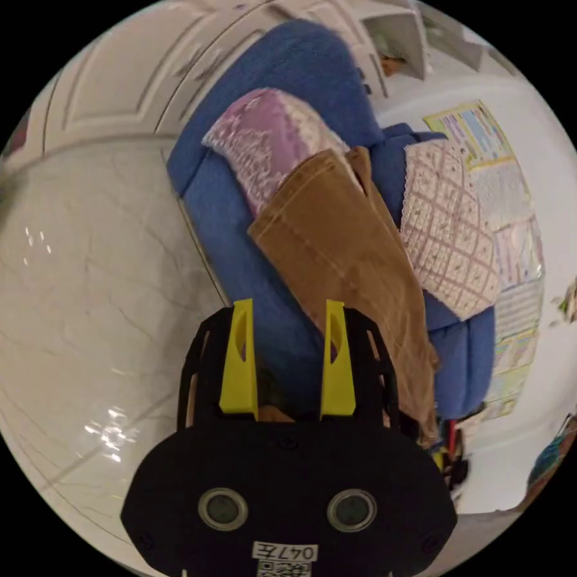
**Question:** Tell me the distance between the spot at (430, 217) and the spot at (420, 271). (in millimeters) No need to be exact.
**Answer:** 386 millimetres

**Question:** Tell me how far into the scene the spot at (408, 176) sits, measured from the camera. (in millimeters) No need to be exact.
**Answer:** 883 millimetres

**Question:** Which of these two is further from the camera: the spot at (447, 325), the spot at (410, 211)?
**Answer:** the spot at (447, 325)

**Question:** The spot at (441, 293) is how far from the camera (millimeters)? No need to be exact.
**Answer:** 1068 millimetres

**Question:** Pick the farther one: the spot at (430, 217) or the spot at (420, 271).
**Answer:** the spot at (420, 271)

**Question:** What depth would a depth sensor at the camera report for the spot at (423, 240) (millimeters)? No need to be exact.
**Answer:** 1002 millimetres

